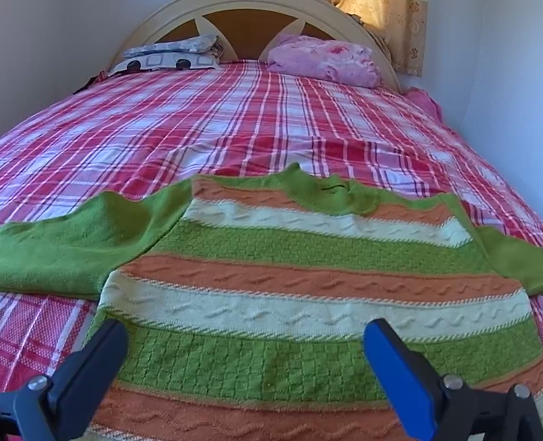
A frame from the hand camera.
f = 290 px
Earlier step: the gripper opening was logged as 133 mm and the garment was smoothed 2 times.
Q: What's the camera-distance offset of the spot at (438, 67) beyond the spot at (187, 198)? No need to be exact.
A: 122 centimeters
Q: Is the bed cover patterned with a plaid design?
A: Yes, the bed cover has a red, pink and white plaid pattern.
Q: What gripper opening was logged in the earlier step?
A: 133 mm
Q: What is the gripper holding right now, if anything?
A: The gripper isn't holding anything; its jaws are open.
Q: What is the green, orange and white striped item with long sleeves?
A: A knitted sweater
Q: Which is further off, the spot at (266, 113) or the spot at (407, 101)?
A: the spot at (407, 101)
